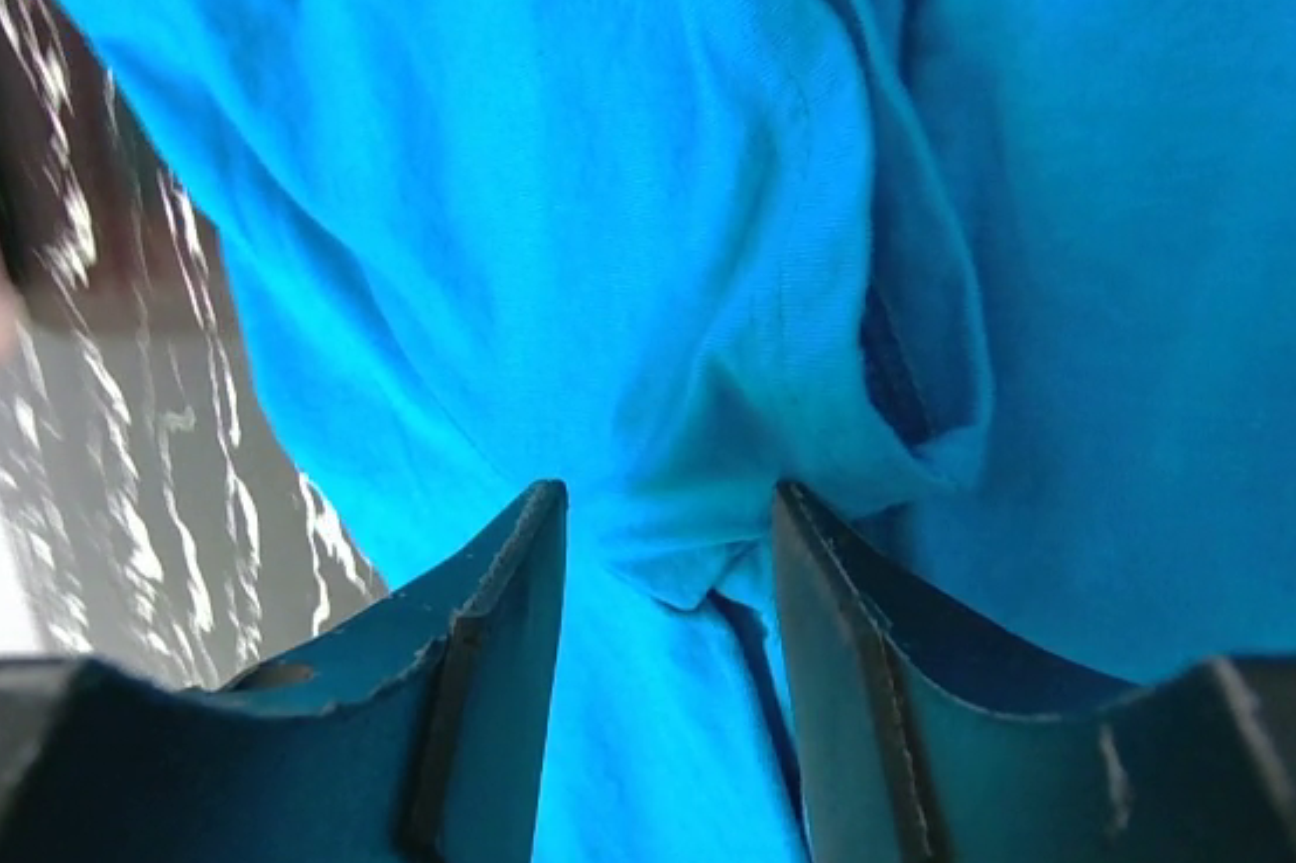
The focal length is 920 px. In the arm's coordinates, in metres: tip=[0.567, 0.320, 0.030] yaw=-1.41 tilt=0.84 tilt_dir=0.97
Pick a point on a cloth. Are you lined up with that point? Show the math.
Cloth: pixel (506, 160)
Going straight down, the gripper lands at: (700, 480)
Gap right in the picture ≈ -0.044 m
Gap up in the picture ≈ 0.051 m
Picture right, in the arm's axes = (cos(yaw), sin(yaw)) = (cos(-1.41), sin(-1.41)) = (0.160, -0.987)
Picture up, in the arm's axes = (-sin(yaw), cos(yaw)) = (0.987, 0.160)
Move = gap right * picture right + gap up * picture up = -0.044 * (0.160, -0.987) + 0.051 * (0.987, 0.160) = (0.043, 0.052) m
Target = tip + move = (0.567, 0.320) + (0.043, 0.052) = (0.610, 0.372) m
Distance to move = sqrt(0.043^2 + 0.052^2) = 0.067 m
Lined up (within 0.02 m)? 0.067 >= 0.02, so no
